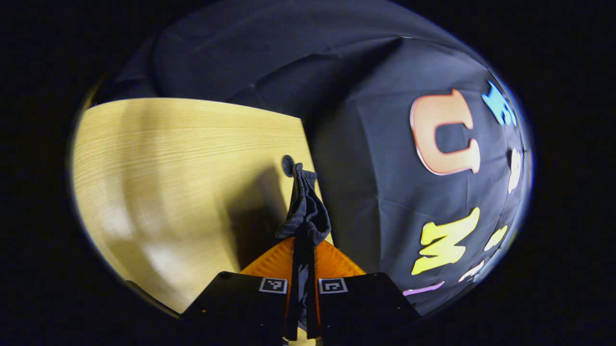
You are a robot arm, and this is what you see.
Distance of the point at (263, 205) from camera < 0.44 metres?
yes
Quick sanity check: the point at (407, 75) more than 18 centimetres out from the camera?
yes
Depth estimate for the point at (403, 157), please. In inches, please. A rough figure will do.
16 inches
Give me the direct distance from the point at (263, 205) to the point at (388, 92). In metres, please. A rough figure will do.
0.50 metres
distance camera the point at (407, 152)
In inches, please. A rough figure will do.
16 inches
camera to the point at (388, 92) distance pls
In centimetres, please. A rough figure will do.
37 centimetres
